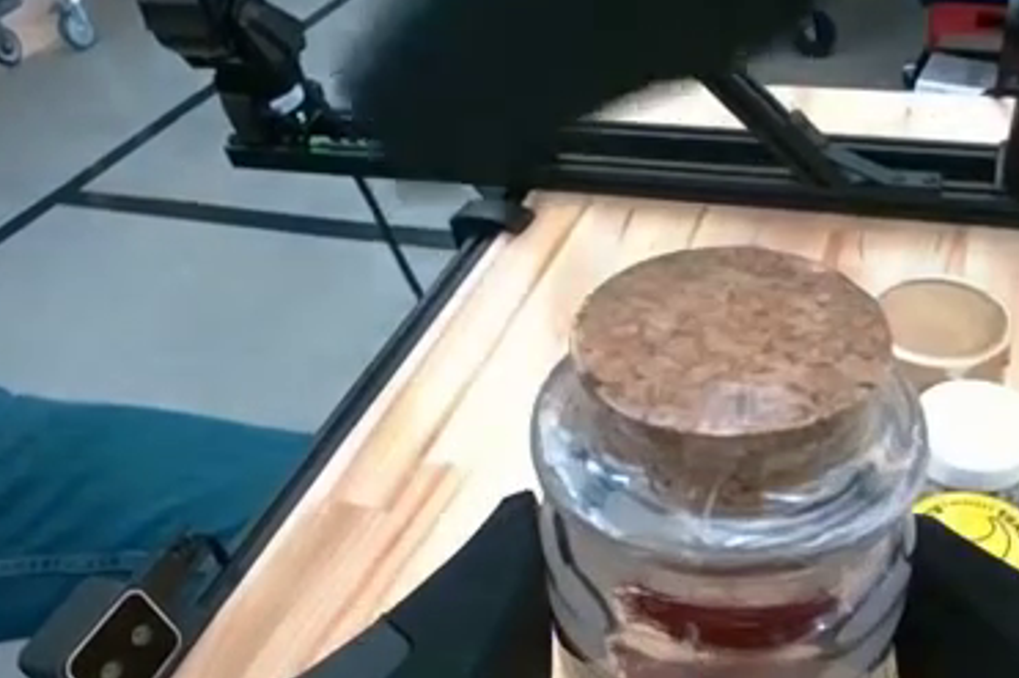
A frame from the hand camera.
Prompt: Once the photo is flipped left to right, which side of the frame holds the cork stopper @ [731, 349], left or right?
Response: Left

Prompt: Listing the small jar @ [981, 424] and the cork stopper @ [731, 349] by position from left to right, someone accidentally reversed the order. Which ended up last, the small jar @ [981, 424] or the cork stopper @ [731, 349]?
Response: The cork stopper

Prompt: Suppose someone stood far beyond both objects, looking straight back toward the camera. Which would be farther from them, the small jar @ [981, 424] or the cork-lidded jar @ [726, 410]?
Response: The cork-lidded jar

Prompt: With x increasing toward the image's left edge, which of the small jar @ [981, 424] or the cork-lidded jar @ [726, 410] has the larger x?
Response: The cork-lidded jar

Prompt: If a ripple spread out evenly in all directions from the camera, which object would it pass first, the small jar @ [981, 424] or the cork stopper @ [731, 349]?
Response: The cork stopper

